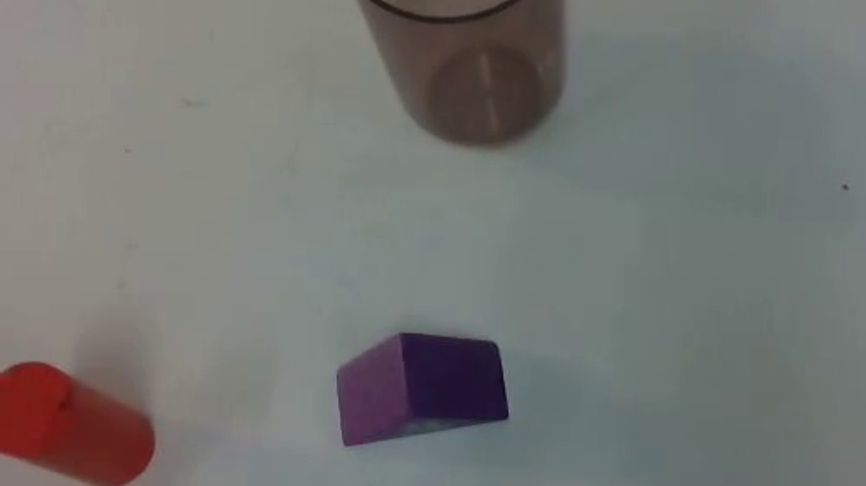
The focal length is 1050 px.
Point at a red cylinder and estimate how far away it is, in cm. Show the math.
Pixel: (59, 426)
Edge pixels: (56, 470), (86, 387)
Span in pixels = √((86 − 56)² + (470 − 387)²) = 88 px
True span ≈ 2.7 cm
Depth = focal length × true span / span in pixels = 1050 × 2.7 / 88 = 32.2 cm
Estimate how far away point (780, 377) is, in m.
0.369
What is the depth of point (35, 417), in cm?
31.5
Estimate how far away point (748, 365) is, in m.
0.371
